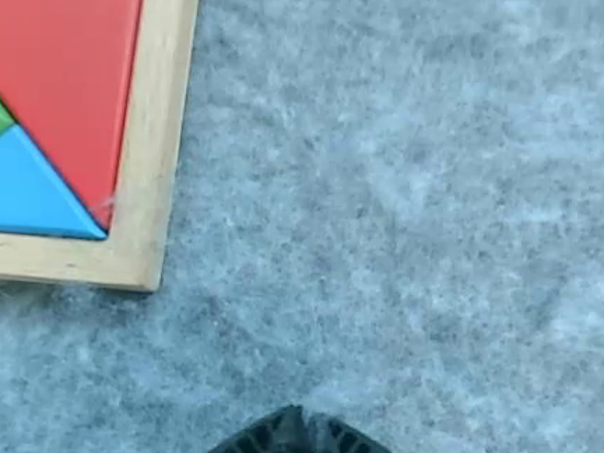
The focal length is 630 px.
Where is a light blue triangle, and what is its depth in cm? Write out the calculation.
Position in the image: (10, 188)
Edge pixels: (3, 230), (11, 128)
Size in the image = √((11 - 3)² + (230 - 128)²) = 102 px
Actual size ≈ 2.3 cm
Distance from the camera = focal length × actual size / size in the image = 630 × 2.3 / 102 = 14.2 cm
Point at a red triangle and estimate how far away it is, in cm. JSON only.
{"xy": [52, 70], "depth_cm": 14.1}
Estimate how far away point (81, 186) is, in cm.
13.7
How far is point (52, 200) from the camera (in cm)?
13.7
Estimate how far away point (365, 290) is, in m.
0.14
